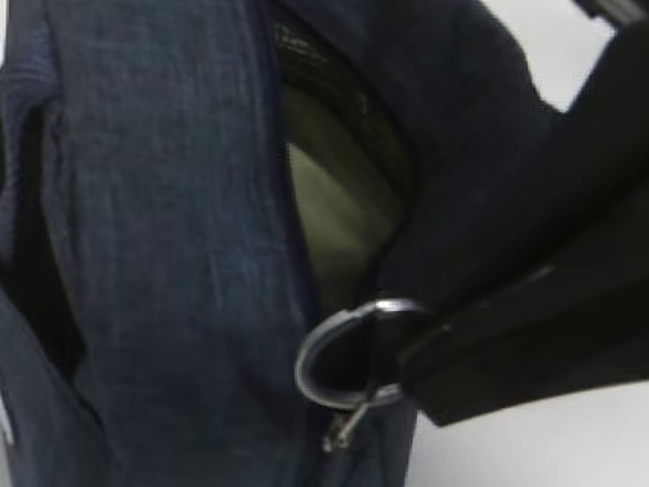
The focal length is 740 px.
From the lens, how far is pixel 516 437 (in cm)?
35.0

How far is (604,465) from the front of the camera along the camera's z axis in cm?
34.6

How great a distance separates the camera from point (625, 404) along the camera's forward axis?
0.37 metres

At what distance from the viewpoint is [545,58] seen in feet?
1.67

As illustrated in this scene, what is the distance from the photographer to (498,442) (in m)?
0.35

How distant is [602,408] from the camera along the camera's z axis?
1.194 ft
